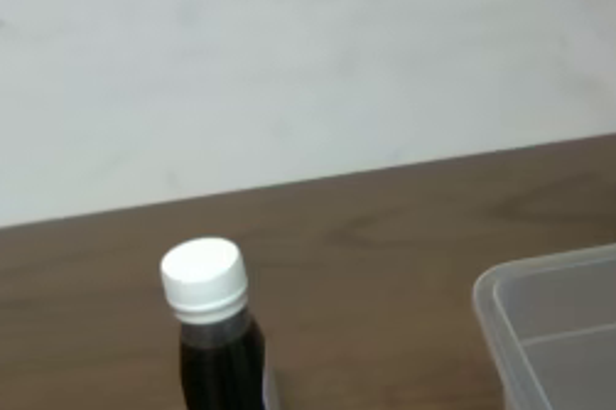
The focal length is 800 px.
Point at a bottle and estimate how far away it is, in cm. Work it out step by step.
Position in the image: (227, 376)
Edges: (182, 386), (268, 366)
Size in pixels = √((268 - 182)² + (386 - 366)²) = 88 px
Physical size ≈ 3.3 cm
Distance = focal length × physical size / size in pixels = 800 × 3.3 / 88 = 30.0 cm
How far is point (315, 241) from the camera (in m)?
0.536
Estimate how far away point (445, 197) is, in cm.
57.4
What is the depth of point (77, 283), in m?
0.515
